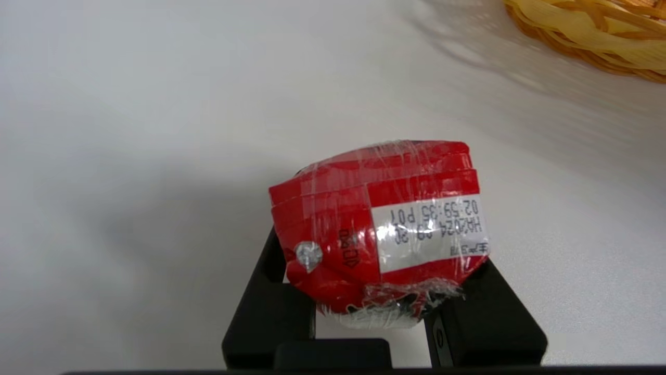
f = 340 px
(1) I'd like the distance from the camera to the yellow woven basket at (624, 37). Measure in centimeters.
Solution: approximately 14.4 cm
